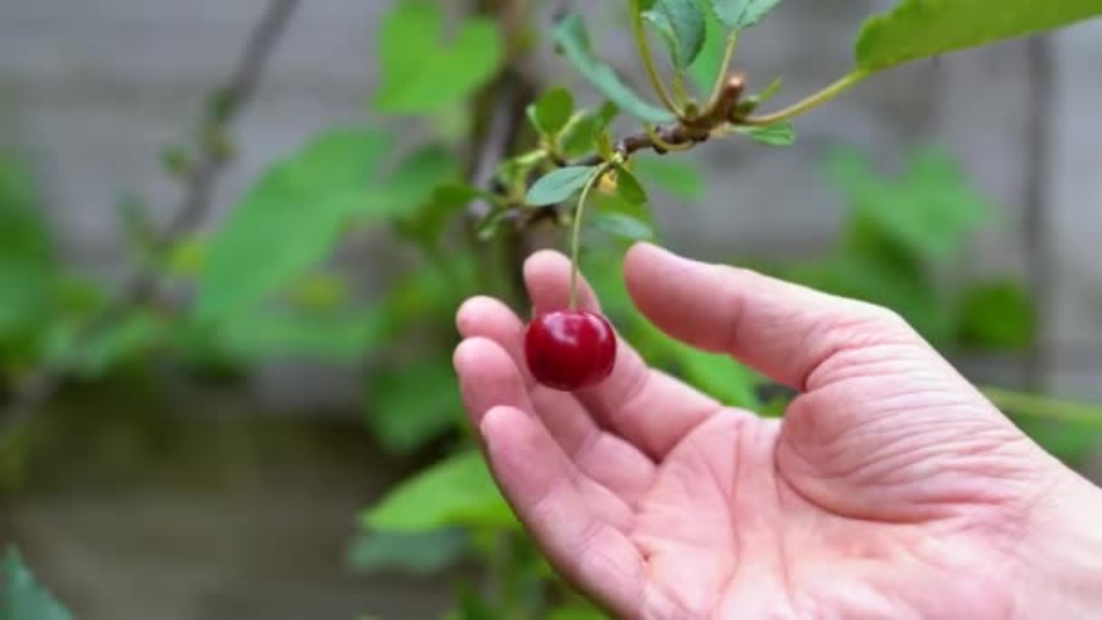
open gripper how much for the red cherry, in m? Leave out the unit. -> 0.019
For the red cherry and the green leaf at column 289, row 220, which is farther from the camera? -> green leaf
